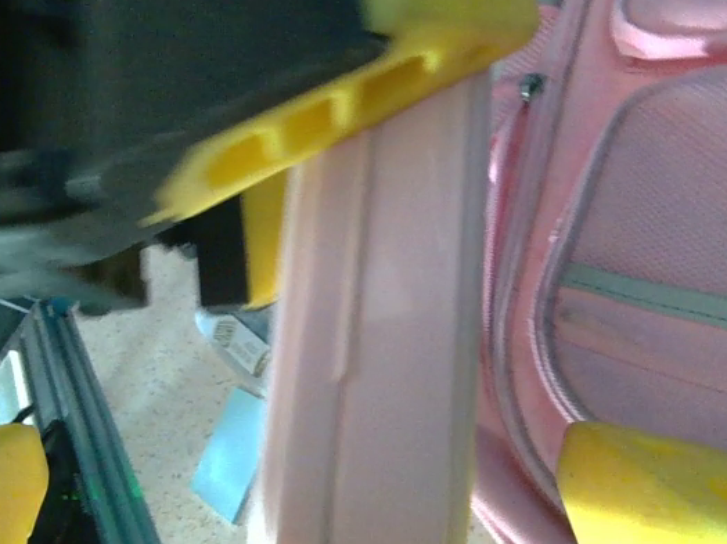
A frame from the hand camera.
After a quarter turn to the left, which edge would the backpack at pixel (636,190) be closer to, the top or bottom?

top

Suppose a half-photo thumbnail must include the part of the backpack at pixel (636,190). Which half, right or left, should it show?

right

